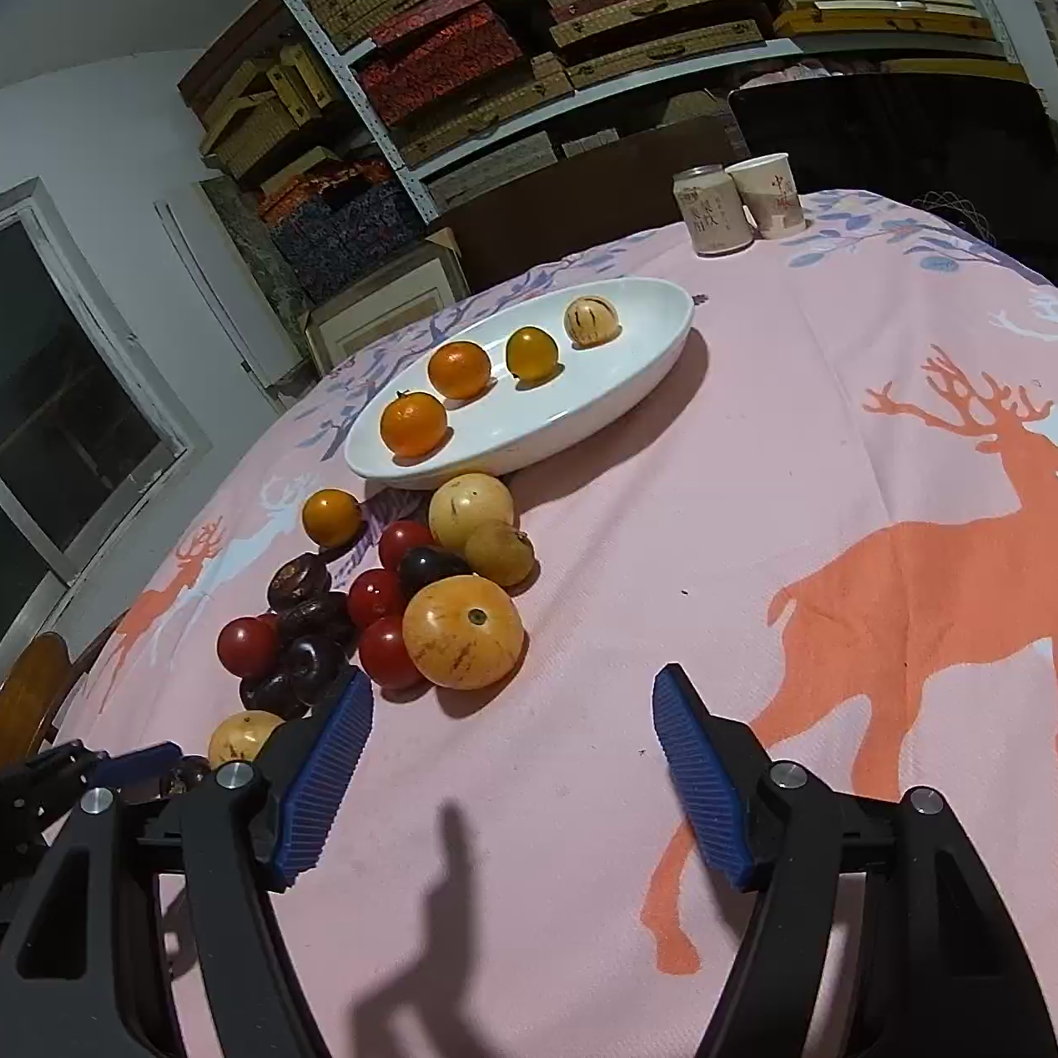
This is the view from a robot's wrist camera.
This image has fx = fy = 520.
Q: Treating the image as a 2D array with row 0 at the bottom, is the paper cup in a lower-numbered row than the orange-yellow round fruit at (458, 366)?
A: no
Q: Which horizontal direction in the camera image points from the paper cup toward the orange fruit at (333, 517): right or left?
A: left
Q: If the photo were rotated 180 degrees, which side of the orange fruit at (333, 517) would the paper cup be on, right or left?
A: left
